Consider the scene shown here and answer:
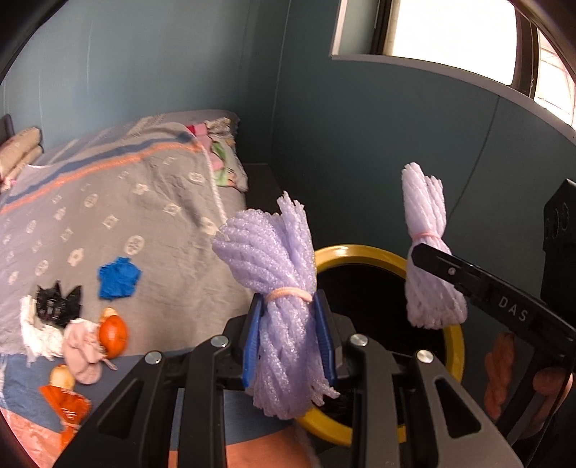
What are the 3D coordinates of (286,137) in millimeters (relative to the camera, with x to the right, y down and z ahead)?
(-10, -642, 1223)

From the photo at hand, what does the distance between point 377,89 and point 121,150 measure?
0.858m

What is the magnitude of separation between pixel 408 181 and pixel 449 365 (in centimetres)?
24.0

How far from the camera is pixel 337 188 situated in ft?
2.438

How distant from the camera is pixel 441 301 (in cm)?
13.1

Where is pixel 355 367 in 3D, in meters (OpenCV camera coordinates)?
(0.024, 0.045, 0.069)

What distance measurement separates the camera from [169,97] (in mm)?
1126

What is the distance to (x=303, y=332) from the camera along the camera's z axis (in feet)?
0.320

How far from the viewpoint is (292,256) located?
0.122 m

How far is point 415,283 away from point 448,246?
0.278 metres

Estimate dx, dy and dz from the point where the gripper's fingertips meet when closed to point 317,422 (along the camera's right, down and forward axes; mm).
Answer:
(26, 120, 14)

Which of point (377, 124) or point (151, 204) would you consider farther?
point (377, 124)

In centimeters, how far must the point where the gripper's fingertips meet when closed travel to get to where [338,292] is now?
21.5

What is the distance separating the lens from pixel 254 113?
140.7cm

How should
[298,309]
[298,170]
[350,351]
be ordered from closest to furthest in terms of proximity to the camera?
[350,351]
[298,309]
[298,170]

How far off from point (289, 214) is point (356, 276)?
0.228m

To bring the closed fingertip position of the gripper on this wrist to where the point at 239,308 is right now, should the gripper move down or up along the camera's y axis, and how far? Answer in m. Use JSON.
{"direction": "down", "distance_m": 0.054}

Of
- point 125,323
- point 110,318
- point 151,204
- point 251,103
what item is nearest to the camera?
point 110,318

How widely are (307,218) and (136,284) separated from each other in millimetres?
846

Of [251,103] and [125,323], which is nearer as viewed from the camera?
[125,323]

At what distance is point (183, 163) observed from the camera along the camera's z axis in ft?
1.665

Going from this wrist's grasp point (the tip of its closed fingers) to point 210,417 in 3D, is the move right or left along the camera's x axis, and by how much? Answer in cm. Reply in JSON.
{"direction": "left", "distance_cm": 2.0}

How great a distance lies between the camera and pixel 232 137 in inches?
33.69

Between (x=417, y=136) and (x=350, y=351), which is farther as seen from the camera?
(x=417, y=136)

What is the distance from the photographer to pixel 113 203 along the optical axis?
408 millimetres

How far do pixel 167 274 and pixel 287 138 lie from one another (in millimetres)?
1155

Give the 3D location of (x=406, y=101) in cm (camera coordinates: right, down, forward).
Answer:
(26.8, -32.2, 36.8)
